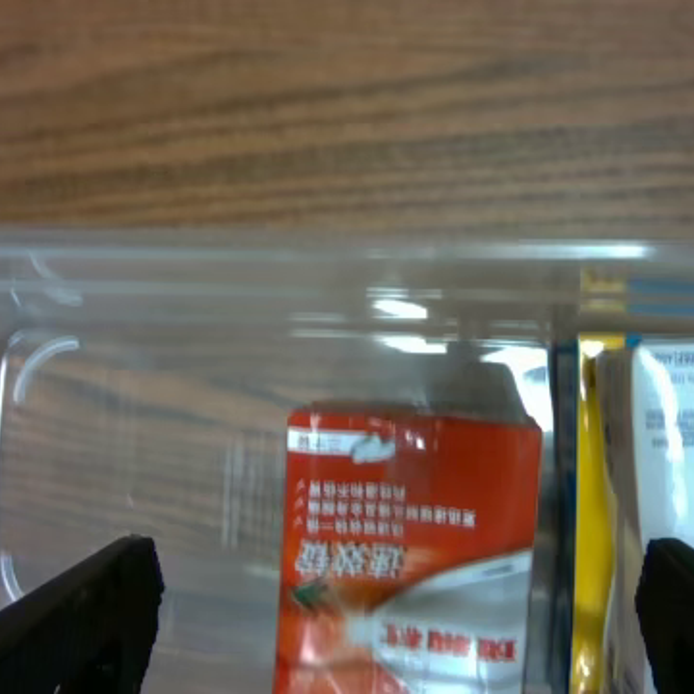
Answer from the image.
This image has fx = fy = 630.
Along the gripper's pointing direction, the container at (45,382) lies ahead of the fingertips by 0.128 metres.
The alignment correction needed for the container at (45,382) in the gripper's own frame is 0.127 metres to the left and 0.036 metres down.
